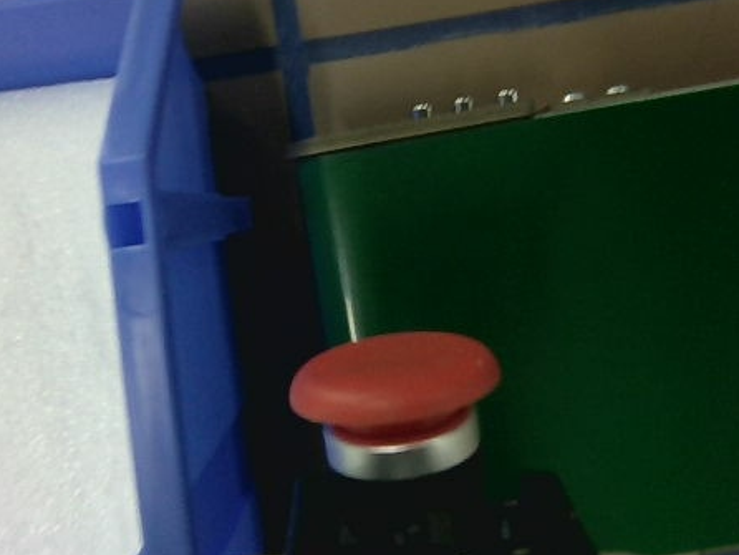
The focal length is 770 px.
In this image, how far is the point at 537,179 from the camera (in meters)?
0.232

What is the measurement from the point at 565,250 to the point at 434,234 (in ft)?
0.132

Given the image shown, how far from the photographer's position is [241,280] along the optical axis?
0.300 metres

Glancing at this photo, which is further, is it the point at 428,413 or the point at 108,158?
the point at 108,158

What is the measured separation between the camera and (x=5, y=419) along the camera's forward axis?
0.292m

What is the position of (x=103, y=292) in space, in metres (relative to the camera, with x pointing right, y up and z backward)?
(-0.100, -0.006, -0.290)

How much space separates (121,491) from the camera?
11.55 inches

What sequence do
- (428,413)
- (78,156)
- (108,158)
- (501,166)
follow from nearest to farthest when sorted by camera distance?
(428,413)
(108,158)
(501,166)
(78,156)

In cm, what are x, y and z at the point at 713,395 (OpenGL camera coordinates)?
(10.6, -3.6, -23.8)

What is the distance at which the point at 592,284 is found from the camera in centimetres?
23.5

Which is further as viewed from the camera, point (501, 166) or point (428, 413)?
point (501, 166)

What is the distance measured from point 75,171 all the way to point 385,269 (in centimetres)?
13.2

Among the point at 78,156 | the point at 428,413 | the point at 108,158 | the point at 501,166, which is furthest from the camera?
the point at 78,156

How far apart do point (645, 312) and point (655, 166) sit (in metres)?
0.045

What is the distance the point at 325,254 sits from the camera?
9.17 inches

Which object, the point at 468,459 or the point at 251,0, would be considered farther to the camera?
the point at 251,0

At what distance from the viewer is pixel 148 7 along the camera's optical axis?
218 mm

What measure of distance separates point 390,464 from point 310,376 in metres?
0.022

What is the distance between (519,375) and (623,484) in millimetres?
47

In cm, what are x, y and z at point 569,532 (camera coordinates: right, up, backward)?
(3.4, -4.3, -13.3)

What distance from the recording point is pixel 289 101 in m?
0.301

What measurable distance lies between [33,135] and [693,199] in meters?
0.232

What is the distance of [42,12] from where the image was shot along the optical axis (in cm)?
23.7
